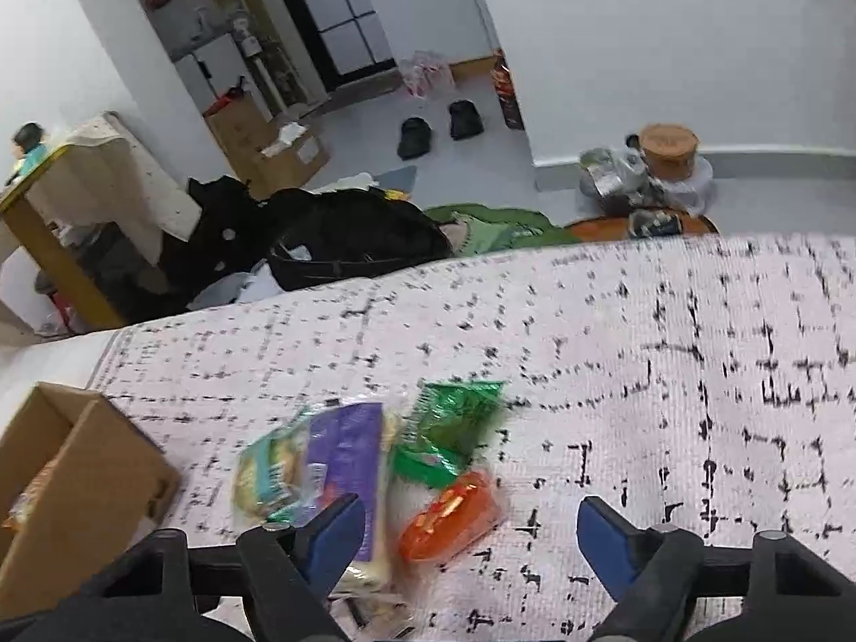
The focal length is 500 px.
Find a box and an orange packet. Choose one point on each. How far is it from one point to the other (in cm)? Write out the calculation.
Box: at (53, 498), depth ≈ 22.1 cm
Orange packet: at (449, 525), depth ≈ 20.8 cm
Difference across the image ≈ 24.5 cm
Depth difference = 22.1 - 20.8 = 1.3 cm
Total distance = √(difference across the image² + depth difference²) = √(24.5² + 1.3²) = 24.5 cm
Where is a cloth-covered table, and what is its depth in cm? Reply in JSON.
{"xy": [758, 411], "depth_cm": 20.5}
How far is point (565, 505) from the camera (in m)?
0.214
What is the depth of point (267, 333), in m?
0.386
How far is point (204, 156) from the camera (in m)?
1.488
